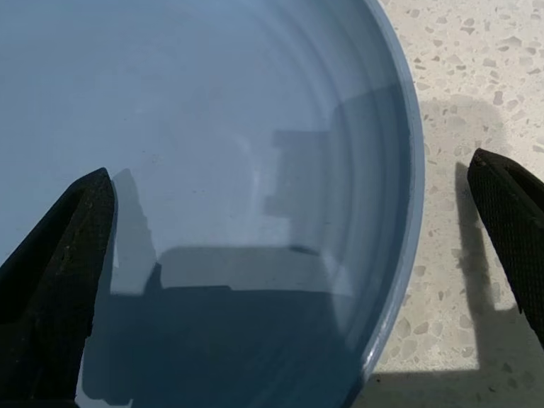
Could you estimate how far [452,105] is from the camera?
140mm

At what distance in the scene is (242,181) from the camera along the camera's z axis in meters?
0.137

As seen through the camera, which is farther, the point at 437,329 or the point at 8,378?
the point at 437,329

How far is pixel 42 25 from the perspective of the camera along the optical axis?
15.8 centimetres

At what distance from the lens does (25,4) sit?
16.0 cm

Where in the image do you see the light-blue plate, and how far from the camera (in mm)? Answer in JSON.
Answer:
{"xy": [84, 95], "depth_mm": 150}

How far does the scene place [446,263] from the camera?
124mm

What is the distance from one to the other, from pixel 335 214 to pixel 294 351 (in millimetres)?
39

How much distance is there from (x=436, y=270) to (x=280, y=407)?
0.054 meters

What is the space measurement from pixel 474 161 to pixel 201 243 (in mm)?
79

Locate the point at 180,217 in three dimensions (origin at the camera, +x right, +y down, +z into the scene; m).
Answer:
(-0.027, 0.004, 0.135)

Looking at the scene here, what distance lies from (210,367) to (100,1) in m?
0.130

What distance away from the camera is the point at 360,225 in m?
0.124

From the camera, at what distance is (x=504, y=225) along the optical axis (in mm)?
115

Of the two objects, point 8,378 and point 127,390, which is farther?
point 127,390

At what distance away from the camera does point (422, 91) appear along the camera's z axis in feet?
0.468

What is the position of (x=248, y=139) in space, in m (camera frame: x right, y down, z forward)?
(-0.007, -0.020, 0.141)
